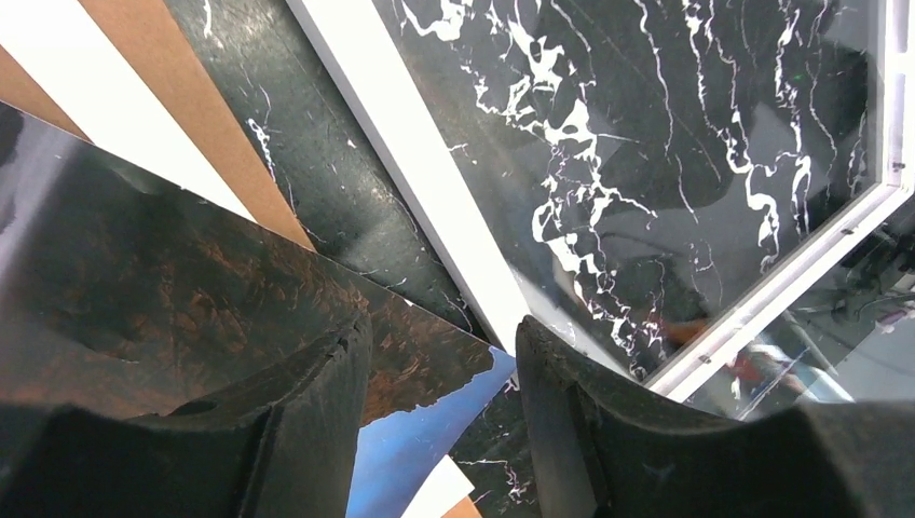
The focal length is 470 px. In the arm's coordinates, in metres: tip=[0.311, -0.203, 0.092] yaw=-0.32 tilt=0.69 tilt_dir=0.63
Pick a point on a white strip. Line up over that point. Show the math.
White strip: pixel (52, 38)
Where the gripper would land: (371, 252)
Offset right in the image ≈ -0.099 m
Offset up in the image ≈ 0.085 m
Image right, in the arm's axes = (cos(yaw), sin(yaw)) = (cos(-0.32), sin(-0.32)) = (0.949, -0.315)
Image up, in the arm's axes = (-sin(yaw), cos(yaw)) = (0.315, 0.949)
Move = offset right · image right + offset up · image up = -0.099 · (0.949, -0.315) + 0.085 · (0.315, 0.949) = (-0.067, 0.112) m
Goal = tip + move = (0.311, -0.203) + (-0.067, 0.112) = (0.244, -0.091) m
Length of the move = √((-0.067)² + 0.112²) = 0.131 m
Already lined up (within 0.02 m)? 0.131 ≥ 0.02, so no
